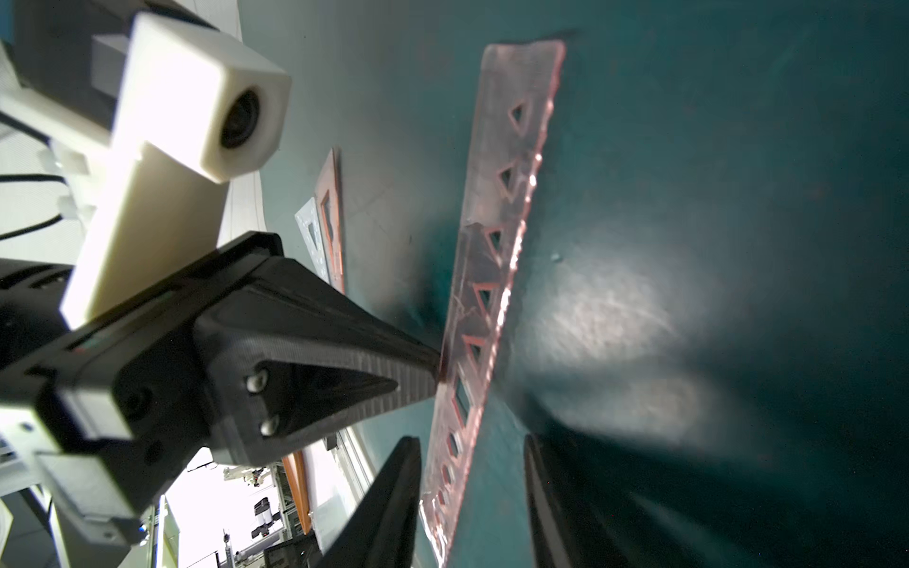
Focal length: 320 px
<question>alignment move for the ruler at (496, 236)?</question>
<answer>right by 1.0 centimeters, then up by 5.4 centimeters</answer>
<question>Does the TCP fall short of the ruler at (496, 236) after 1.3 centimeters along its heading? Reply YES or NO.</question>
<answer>YES</answer>
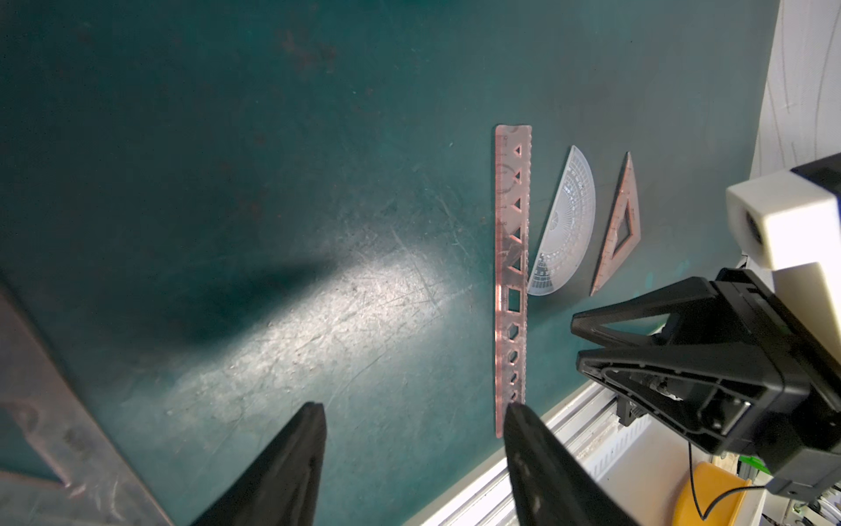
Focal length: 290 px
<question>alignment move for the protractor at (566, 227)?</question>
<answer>right by 11.3 centimeters, then up by 0.5 centimeters</answer>
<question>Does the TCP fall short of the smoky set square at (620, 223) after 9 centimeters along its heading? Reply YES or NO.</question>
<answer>YES</answer>
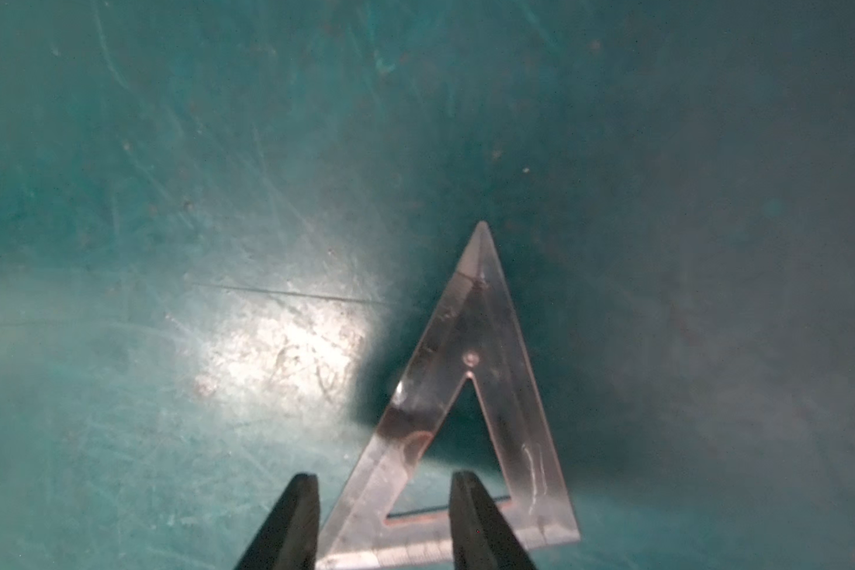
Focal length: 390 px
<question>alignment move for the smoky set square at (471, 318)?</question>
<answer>right by 2.7 centimeters, then up by 3.1 centimeters</answer>
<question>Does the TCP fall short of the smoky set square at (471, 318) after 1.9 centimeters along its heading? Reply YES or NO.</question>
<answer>YES</answer>
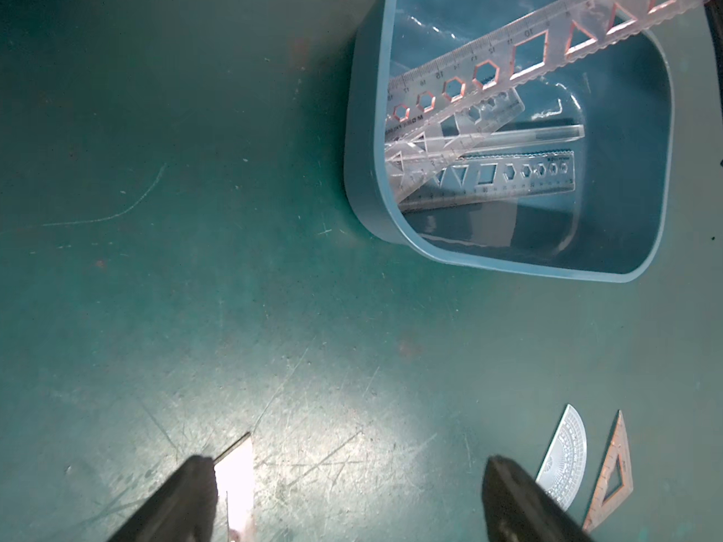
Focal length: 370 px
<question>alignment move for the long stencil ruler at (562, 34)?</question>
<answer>right by 10.6 centimeters, then up by 10.4 centimeters</answer>
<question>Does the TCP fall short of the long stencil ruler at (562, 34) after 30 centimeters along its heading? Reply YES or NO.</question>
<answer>NO</answer>
